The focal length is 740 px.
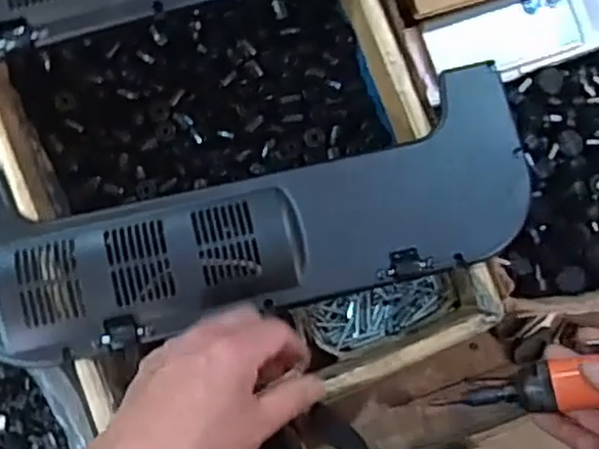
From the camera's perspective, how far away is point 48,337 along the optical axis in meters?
0.575

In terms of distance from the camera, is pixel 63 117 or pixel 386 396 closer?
pixel 63 117

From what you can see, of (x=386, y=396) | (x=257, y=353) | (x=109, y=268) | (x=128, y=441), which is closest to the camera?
(x=128, y=441)

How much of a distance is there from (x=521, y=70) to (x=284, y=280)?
35.5 cm

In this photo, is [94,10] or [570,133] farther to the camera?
[570,133]

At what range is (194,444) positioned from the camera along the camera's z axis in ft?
1.446

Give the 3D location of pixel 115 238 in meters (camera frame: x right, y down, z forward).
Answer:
(-0.147, 0.011, 0.589)

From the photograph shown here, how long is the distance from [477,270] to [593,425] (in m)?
0.158

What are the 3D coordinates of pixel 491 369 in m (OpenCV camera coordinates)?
(0.216, 0.163, 0.835)

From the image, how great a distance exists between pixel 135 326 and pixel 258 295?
10.0 cm

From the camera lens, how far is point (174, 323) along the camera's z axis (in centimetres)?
59.2

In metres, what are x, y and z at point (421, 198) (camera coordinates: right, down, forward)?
(0.101, -0.021, 0.616)

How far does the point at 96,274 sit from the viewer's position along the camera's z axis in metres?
0.583

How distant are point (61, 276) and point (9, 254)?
1.87 inches

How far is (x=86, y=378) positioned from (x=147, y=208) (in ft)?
0.478

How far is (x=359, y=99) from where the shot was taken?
742 millimetres

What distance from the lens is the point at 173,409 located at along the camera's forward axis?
44.7 centimetres

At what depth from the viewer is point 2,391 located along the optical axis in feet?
2.043

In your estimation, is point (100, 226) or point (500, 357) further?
point (500, 357)

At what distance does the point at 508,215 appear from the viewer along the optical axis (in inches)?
24.60

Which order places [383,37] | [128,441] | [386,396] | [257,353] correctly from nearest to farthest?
[128,441] → [257,353] → [383,37] → [386,396]

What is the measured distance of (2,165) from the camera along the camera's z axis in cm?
60.3

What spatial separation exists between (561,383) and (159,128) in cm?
45.0
